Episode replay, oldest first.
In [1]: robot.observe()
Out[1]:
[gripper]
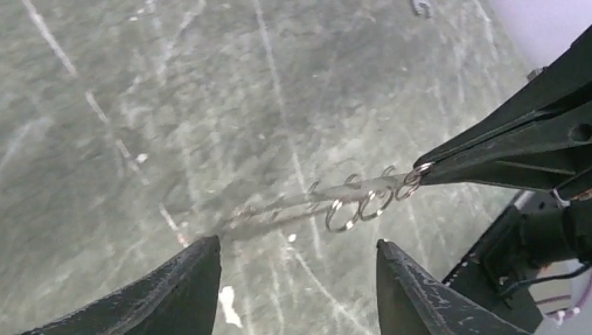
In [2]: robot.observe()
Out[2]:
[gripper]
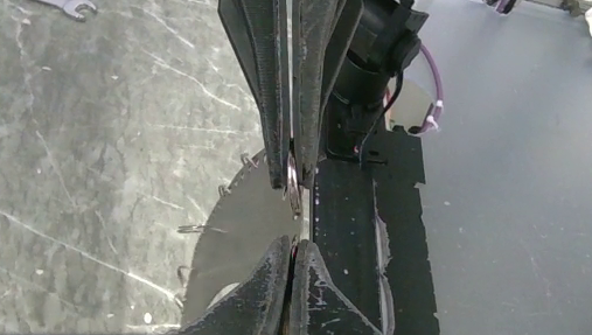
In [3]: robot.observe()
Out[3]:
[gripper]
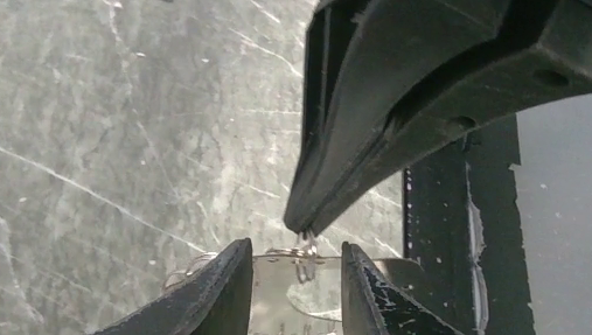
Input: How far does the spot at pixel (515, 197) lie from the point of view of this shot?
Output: About 49.9 centimeters
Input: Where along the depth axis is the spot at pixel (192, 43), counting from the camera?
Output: About 55.5 centimeters
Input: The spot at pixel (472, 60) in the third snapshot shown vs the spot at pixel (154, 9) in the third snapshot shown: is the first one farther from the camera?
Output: No
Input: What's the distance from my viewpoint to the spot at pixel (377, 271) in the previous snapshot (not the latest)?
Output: About 47.0 centimeters
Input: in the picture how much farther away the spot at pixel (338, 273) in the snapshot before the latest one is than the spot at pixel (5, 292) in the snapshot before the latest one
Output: About 6.6 centimeters
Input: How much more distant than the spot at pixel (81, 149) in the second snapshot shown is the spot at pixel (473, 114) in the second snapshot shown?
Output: About 14.4 centimeters
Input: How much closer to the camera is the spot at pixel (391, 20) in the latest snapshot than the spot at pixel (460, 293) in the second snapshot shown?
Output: 36.9 centimeters
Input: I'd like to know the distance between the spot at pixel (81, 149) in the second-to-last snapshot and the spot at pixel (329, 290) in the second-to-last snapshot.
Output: About 43.8 centimeters
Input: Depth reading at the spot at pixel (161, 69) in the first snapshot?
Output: About 42.7 centimeters
